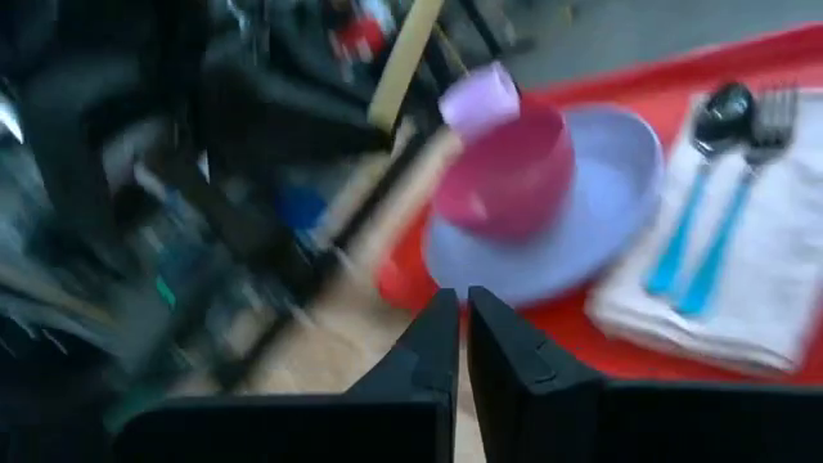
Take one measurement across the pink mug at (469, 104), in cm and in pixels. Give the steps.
Real size: about 9.9 cm
Edge pixels: (443, 118), (513, 83)
Apparent size = sqrt((513 - 443)^2 + (118 - 83)^2) = 78 px
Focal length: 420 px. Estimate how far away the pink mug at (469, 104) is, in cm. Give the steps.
Depth = focal length * real size / apparent size = 420 * 9.9 / 78 = 53.3 cm
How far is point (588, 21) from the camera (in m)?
2.835
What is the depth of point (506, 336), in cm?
7.5
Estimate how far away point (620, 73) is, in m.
0.484
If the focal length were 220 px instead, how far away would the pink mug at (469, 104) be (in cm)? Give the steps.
Depth = focal length * real size / apparent size = 220 * 9.9 / 78 = 27.9 cm
